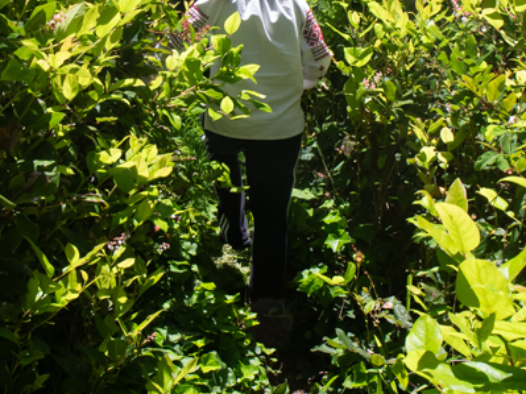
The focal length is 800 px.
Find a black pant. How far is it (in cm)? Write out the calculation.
Location: (259, 199)
Edges: (249, 140), (269, 297)
Apparent size = sqrt((269 - 249)^2 + (297 - 140)^2) = 158 px
True size: about 65.1 cm
Depth = focal length * true size / apparent size = 800 * 65.1 / 158 = 329.6 cm
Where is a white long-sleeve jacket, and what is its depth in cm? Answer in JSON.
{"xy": [266, 48], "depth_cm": 322.3}
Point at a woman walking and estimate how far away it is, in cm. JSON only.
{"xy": [278, 86], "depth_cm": 325.7}
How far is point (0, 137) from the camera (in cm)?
164.4
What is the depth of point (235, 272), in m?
3.465
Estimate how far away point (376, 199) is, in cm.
334.1
